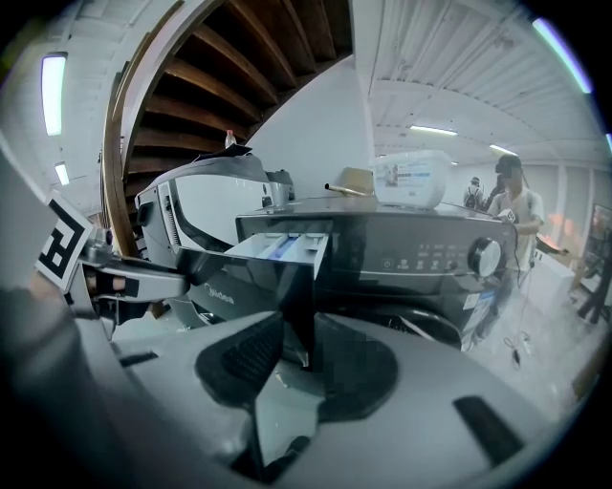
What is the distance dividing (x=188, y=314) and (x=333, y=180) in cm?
169.5

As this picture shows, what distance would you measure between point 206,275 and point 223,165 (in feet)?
1.594

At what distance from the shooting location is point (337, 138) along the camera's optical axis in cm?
131.4

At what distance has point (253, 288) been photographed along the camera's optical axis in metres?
0.111

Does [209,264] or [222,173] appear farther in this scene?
[222,173]

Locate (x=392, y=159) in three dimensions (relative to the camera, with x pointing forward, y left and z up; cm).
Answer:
(22.4, -17.6, 16.4)

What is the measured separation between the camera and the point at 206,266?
0.412 ft

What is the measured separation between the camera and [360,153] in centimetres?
135.5

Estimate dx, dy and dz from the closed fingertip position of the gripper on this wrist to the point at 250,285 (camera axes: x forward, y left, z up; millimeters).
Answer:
(5, 34, 20)

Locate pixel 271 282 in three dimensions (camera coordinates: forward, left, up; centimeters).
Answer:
(10.4, 2.2, -2.8)

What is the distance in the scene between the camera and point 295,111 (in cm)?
122.2

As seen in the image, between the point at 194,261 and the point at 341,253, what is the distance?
198 mm

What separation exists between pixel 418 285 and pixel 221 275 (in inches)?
10.82

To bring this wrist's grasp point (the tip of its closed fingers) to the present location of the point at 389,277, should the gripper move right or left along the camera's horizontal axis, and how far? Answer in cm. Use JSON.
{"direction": "right", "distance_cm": 14.8}

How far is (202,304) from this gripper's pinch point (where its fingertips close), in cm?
11.7

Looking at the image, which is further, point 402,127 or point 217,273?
point 402,127

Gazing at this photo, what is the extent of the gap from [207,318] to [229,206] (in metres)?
0.419

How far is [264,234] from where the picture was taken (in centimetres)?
27.6

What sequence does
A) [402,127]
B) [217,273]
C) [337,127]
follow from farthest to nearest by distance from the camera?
[402,127] → [337,127] → [217,273]

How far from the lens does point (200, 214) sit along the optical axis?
453mm

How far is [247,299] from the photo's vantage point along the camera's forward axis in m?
0.116

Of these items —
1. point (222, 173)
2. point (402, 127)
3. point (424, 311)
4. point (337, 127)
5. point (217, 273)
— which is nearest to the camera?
point (217, 273)

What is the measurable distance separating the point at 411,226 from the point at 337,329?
0.602ft

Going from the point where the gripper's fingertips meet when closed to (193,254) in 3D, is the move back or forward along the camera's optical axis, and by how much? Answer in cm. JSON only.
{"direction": "forward", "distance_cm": 2.2}

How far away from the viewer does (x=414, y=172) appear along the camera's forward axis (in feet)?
0.635

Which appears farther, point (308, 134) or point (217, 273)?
point (308, 134)

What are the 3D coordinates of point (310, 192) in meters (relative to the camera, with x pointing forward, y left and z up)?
(1.565, -0.113, 0.588)
